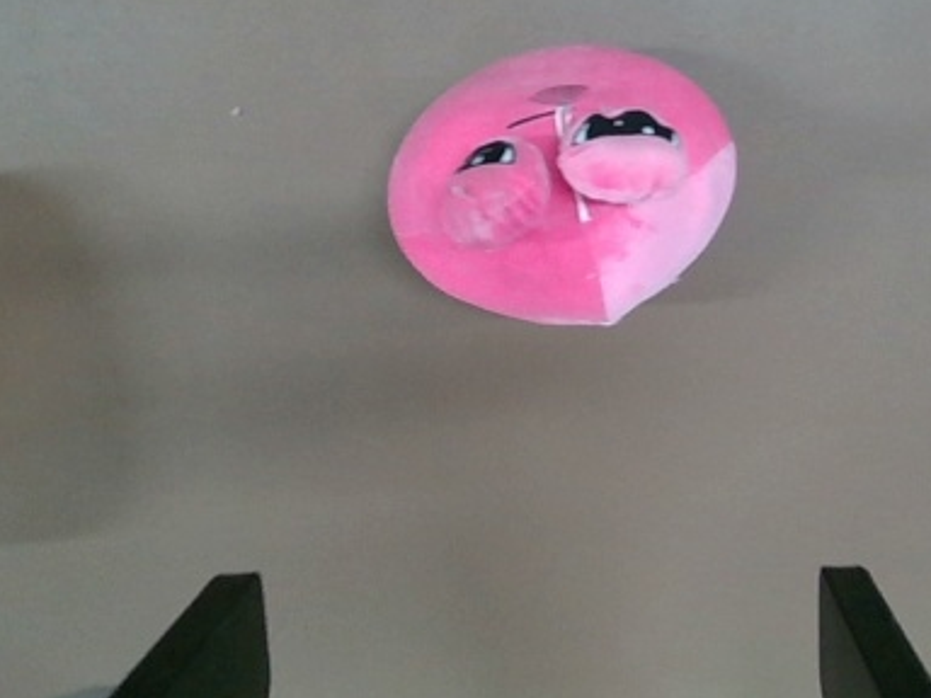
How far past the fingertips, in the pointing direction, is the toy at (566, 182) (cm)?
Close to 27.1cm.
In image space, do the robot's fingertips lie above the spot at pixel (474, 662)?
Yes.
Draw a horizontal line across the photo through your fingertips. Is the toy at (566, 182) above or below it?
The toy at (566, 182) appears above the fingertips in the photo.
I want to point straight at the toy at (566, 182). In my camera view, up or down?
Move the hand up.
